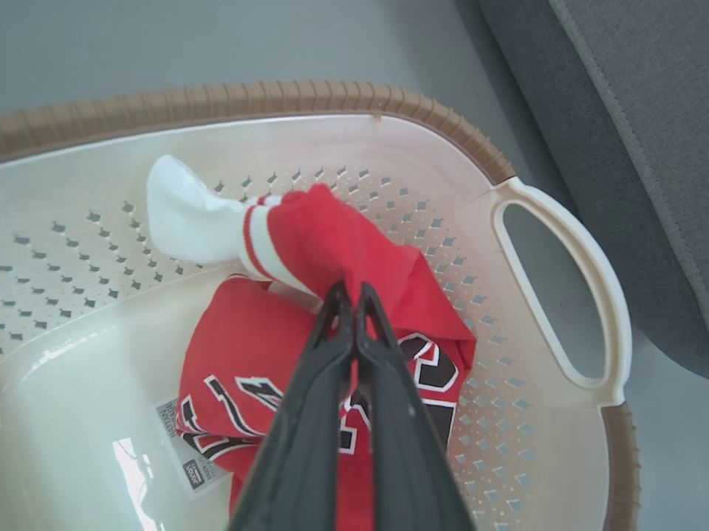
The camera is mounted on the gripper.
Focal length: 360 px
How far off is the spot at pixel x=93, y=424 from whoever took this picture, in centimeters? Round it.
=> 21
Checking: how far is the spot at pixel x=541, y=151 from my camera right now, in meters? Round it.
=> 0.46
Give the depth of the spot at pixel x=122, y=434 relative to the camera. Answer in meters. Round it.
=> 0.21
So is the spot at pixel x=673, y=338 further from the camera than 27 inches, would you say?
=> no
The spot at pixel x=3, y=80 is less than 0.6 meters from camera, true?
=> yes
